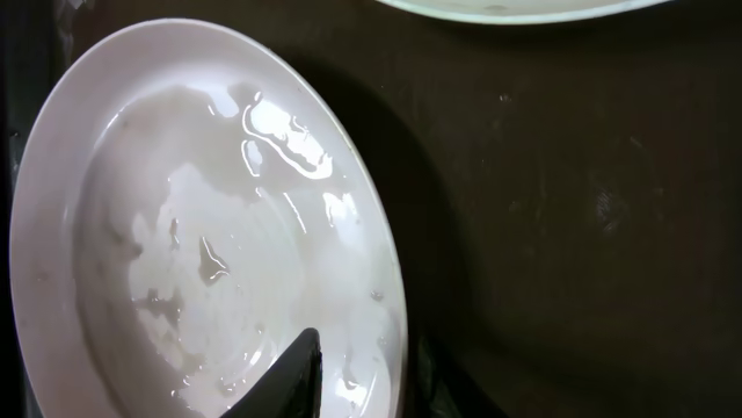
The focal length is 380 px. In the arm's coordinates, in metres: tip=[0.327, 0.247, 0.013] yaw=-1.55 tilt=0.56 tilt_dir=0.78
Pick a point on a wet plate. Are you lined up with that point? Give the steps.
Wet plate: at (198, 233)
Going straight down, the gripper lands at: (381, 332)
Error right in the picture ≈ -0.075 m
Error up in the picture ≈ 0.024 m
Picture right, in the arm's axes = (cos(yaw), sin(yaw)) = (cos(-1.55), sin(-1.55)) = (0.021, -1.000)
Picture up, in the arm's axes = (-sin(yaw), cos(yaw)) = (1.000, 0.021)
Move = error right · picture right + error up · picture up = -0.075 · (0.021, -1.000) + 0.024 · (1.000, 0.021) = (0.022, 0.076) m
New position = tip + move = (0.327, 0.247) + (0.022, 0.076) = (0.349, 0.323) m
Distance to move = √(0.022² + 0.076²) = 0.079 m
Lined up (within 0.02 m)? 0.079 ≥ 0.02, so no
